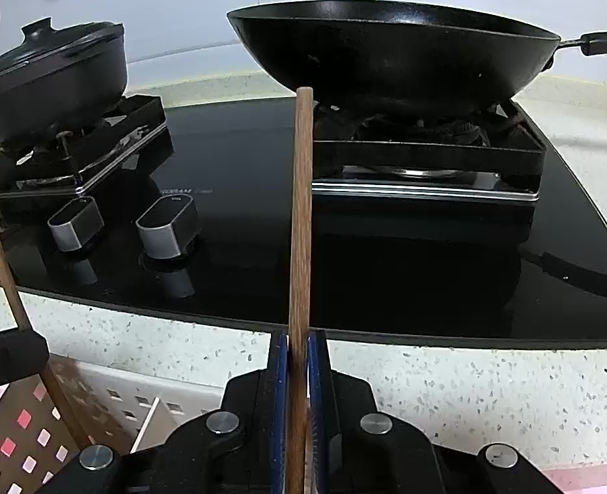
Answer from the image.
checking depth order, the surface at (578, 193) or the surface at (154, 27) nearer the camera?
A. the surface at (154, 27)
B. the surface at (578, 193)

B

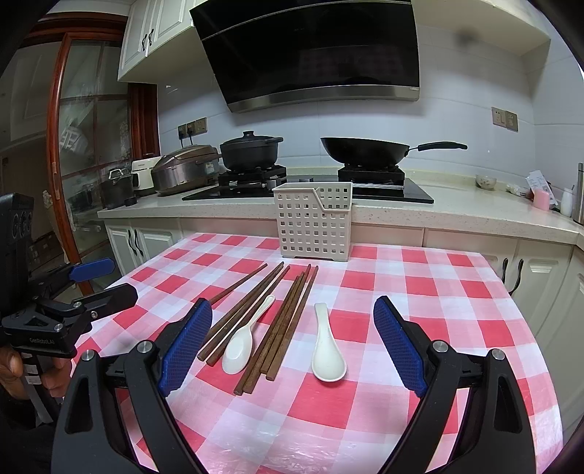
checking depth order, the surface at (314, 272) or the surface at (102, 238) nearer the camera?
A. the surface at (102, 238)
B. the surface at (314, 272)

B

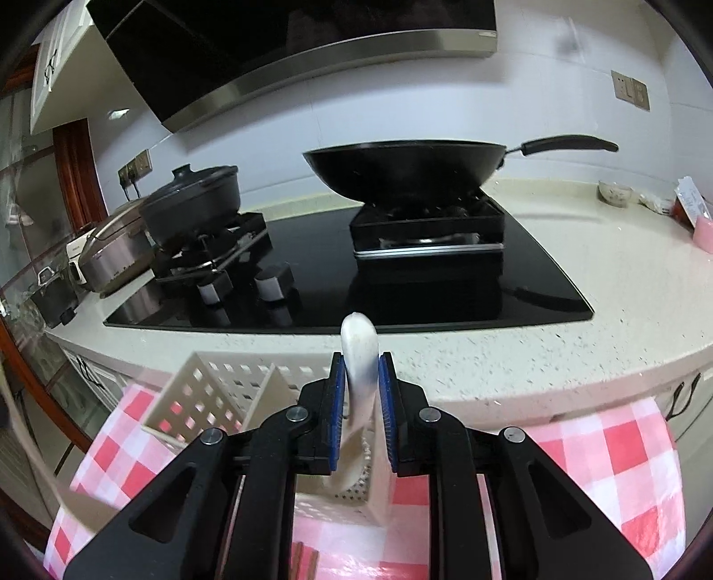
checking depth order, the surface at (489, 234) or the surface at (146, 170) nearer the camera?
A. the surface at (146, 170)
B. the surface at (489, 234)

B

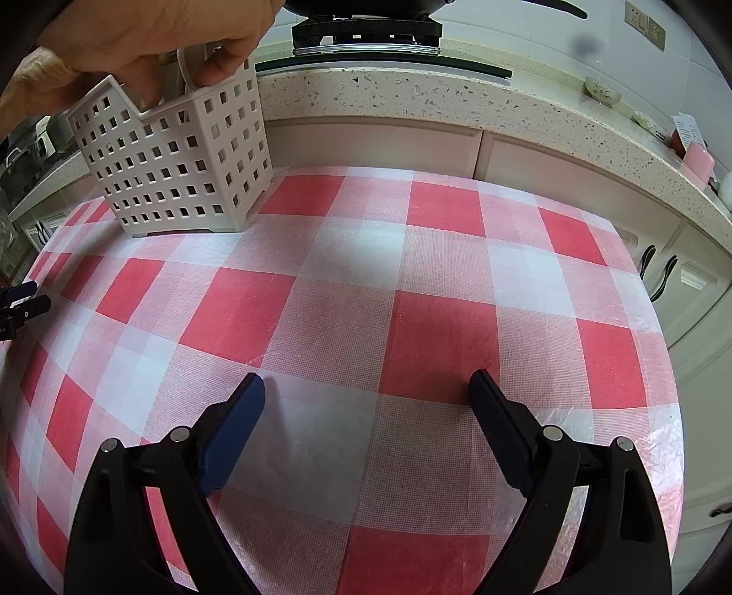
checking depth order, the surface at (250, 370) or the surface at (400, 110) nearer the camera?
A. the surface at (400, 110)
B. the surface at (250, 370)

B

